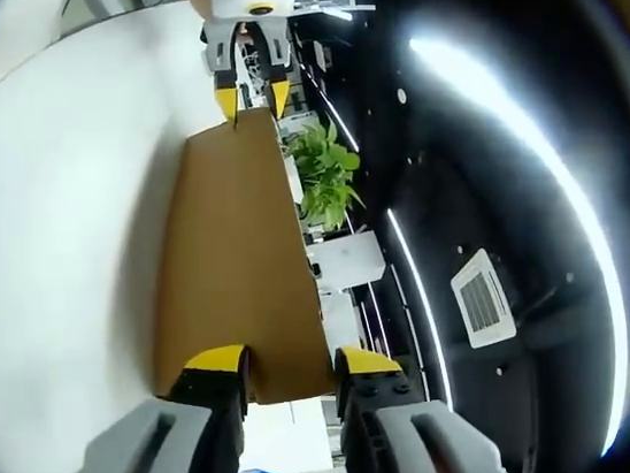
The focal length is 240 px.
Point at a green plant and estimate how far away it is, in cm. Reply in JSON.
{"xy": [325, 166], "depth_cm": 71.5}
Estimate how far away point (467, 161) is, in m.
1.892
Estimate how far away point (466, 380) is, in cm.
230.6
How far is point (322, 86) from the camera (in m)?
4.971
